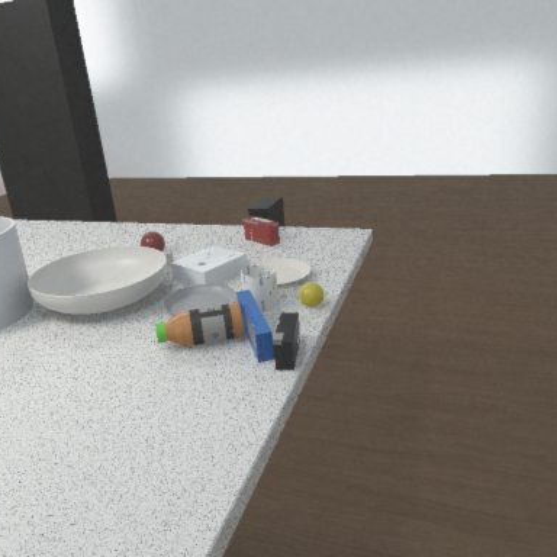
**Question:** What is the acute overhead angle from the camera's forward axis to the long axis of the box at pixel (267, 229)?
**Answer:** 42°

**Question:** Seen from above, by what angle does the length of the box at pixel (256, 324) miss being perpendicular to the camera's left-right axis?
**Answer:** 13°

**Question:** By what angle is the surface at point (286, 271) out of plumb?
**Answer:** 88°

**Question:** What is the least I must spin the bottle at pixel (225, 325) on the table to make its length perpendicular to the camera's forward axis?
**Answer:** 13°

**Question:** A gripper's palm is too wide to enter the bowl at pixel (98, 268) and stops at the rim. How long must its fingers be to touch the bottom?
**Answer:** 0.056m

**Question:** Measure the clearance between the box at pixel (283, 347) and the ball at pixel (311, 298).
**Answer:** 0.095m

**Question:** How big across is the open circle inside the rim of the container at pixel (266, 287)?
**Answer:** 0.058m

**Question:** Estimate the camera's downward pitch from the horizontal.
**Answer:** 23°

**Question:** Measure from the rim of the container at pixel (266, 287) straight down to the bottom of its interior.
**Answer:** 0.061m

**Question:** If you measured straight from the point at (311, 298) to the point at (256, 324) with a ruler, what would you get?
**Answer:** 0.149m

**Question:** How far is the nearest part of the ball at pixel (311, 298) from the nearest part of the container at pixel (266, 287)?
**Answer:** 0.038m

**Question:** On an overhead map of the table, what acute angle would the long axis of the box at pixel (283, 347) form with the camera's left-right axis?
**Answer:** 82°

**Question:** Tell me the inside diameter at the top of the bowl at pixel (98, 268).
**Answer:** 0.246m

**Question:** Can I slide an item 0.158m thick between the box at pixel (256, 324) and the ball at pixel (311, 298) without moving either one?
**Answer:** no

